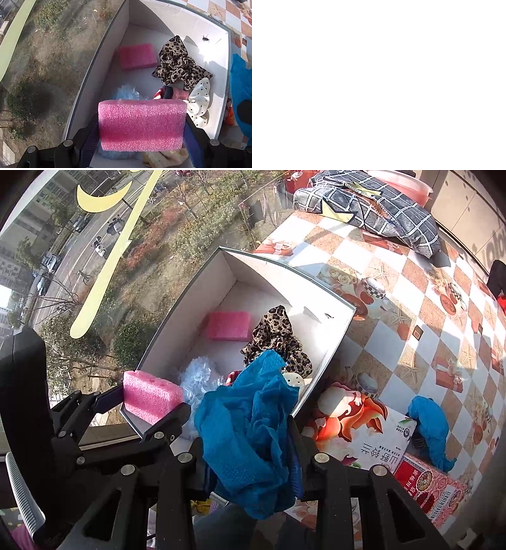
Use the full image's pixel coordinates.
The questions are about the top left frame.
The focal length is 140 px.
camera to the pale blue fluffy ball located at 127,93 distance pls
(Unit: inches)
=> 8.8
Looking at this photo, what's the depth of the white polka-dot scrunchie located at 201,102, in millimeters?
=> 201
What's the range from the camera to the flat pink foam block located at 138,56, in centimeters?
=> 26.3
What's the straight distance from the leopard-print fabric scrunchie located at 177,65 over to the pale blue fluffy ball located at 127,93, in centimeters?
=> 10.6
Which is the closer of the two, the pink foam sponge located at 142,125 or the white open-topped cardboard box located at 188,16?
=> pink foam sponge
